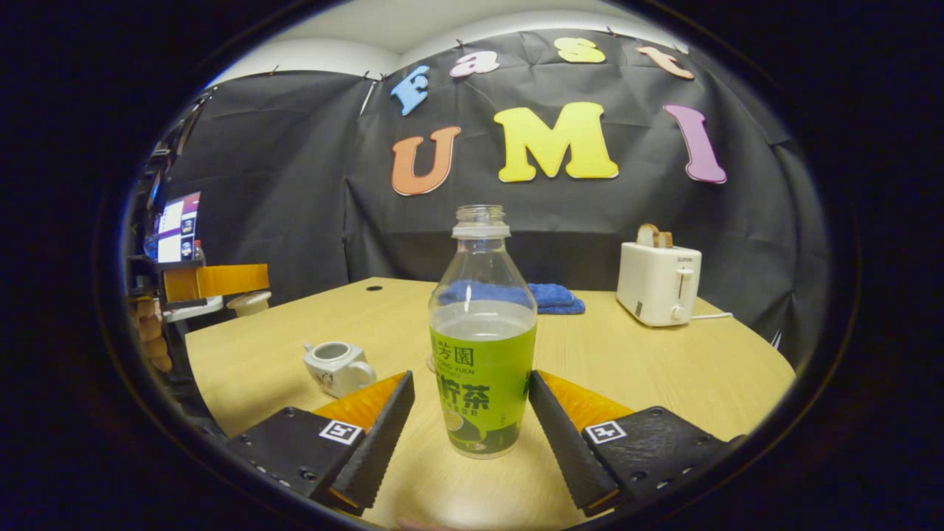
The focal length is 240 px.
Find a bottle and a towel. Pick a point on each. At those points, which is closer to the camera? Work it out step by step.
Bottle: pixel (483, 307), depth ≈ 12.2 cm
Towel: pixel (555, 299), depth ≈ 49.6 cm
Compare the depths: 12.2 < 49.6
Closer to the camera: bottle
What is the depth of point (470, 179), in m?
0.744
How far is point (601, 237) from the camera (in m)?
0.567
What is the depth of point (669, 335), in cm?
29.3
